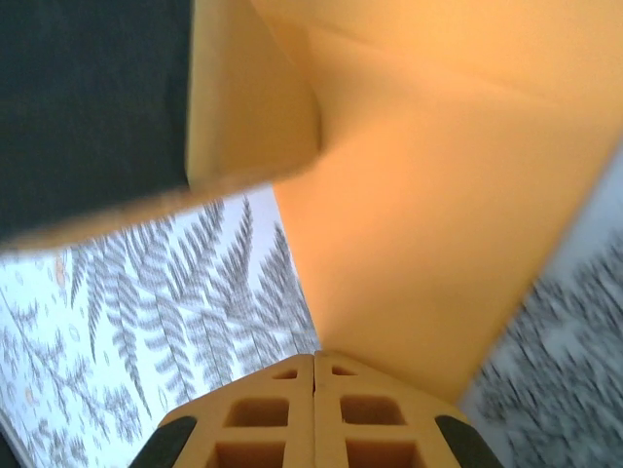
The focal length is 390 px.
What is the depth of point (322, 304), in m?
0.092
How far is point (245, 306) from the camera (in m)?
0.109
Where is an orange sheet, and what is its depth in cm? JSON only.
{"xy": [472, 116], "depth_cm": 7.0}
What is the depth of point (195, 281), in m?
0.122
